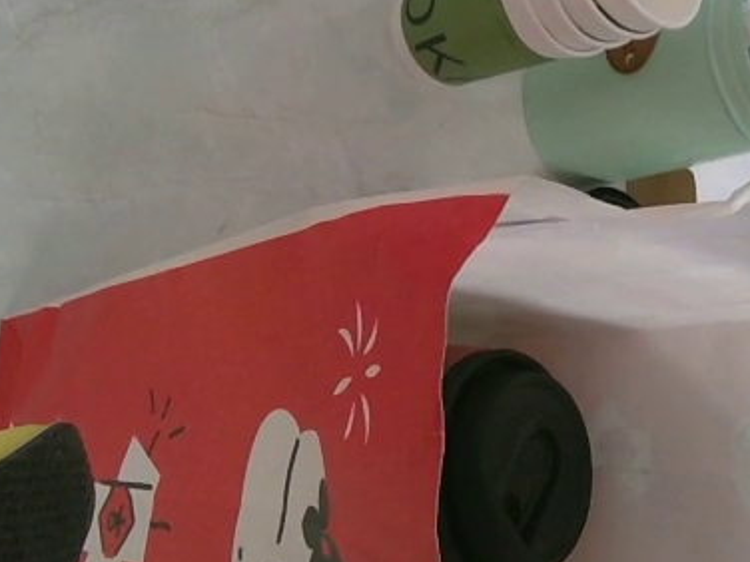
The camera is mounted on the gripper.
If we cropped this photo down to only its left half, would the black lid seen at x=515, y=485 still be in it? no
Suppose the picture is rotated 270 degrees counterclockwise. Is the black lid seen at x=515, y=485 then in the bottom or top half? bottom
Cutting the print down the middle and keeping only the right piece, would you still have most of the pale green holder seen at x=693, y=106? yes
